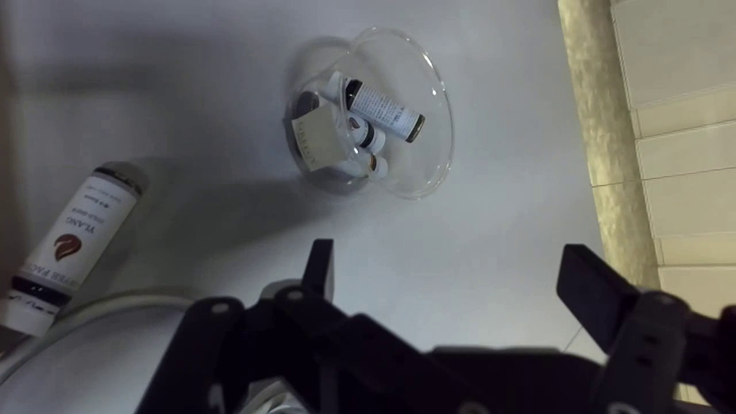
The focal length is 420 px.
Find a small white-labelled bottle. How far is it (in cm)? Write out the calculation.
Position in the image: (47, 280)
Edge pixels: (11, 328), (133, 165)
Size in pixels = sqrt((133 - 11)^2 + (328 - 165)^2) = 204 px
Actual size ≈ 9.4 cm
Depth = focal length * actual size / size in pixels = 420 * 9.4 / 204 = 19.4 cm
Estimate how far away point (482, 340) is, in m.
0.47
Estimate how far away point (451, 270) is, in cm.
43.8
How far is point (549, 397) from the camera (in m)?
0.08
